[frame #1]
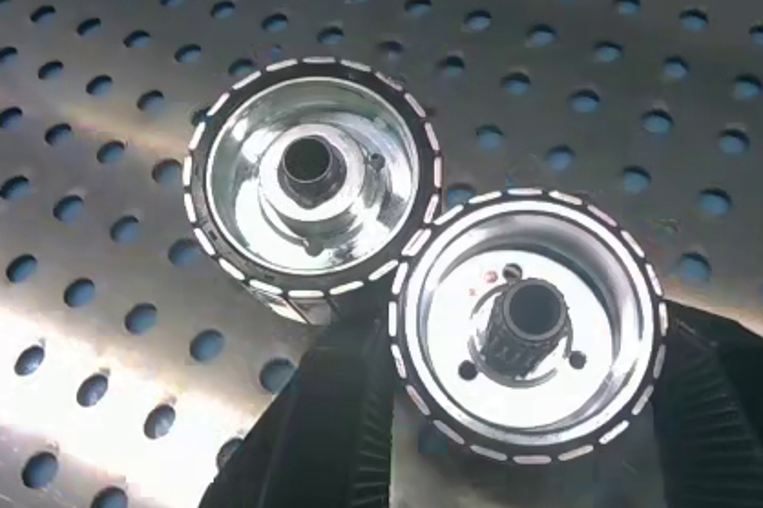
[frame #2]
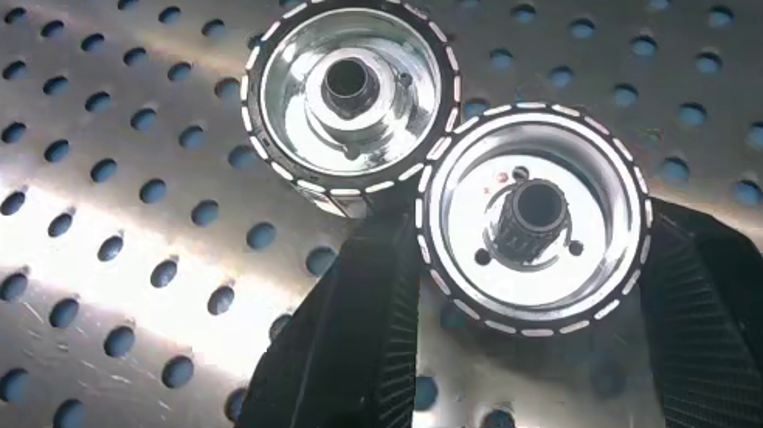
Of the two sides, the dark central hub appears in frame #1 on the right.
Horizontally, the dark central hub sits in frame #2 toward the right.
